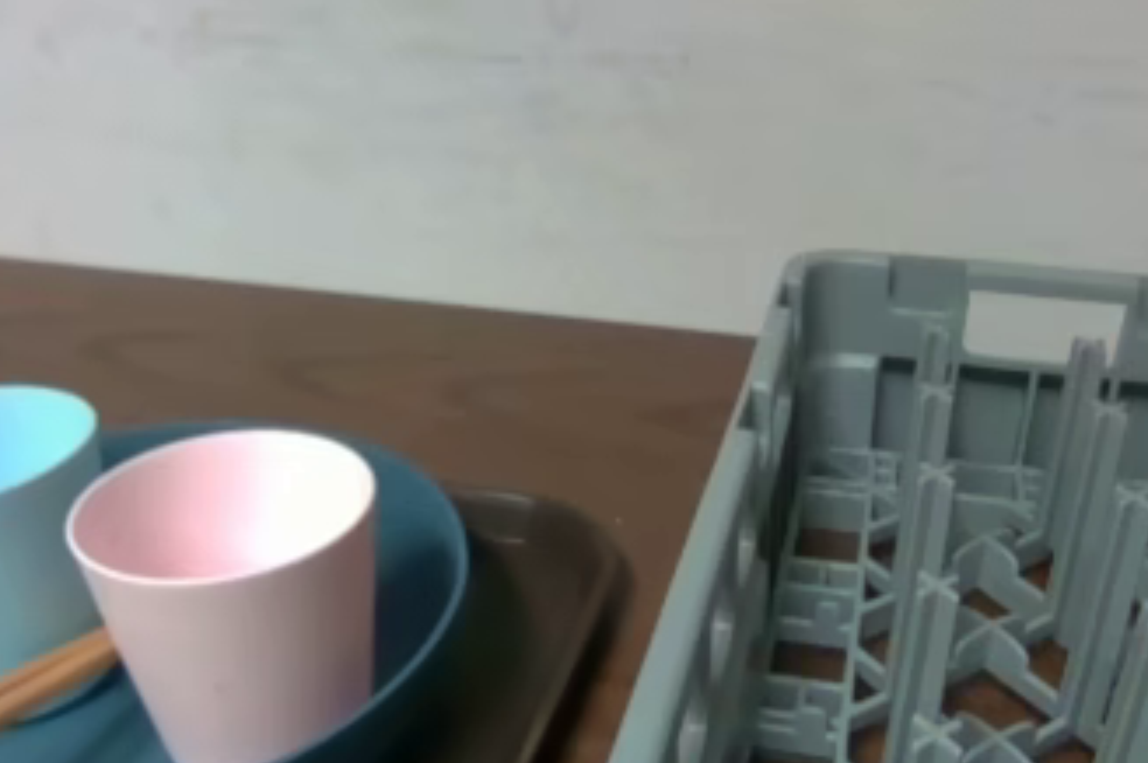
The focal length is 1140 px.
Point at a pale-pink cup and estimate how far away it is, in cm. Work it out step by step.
Location: (225, 526)
Edge pixels: (188, 437), (323, 733)
Apparent span = sqrt((323 - 188)^2 + (733 - 437)^2) = 325 px
True span ≈ 9.0 cm
Depth = focal length * true span / apparent span = 1140 * 9.0 / 325 = 31.6 cm
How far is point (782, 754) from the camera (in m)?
0.343
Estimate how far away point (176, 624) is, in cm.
27.2
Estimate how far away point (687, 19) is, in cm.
55.8
